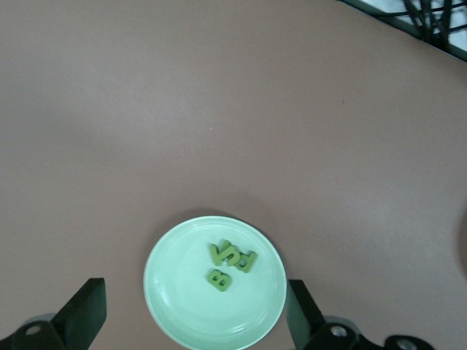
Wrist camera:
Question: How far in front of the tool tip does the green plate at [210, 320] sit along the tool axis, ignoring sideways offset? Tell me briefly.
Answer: 27.8 cm along the approach axis.

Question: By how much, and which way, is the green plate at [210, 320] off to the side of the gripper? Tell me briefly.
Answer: Estimate: 0.2 cm to the right.

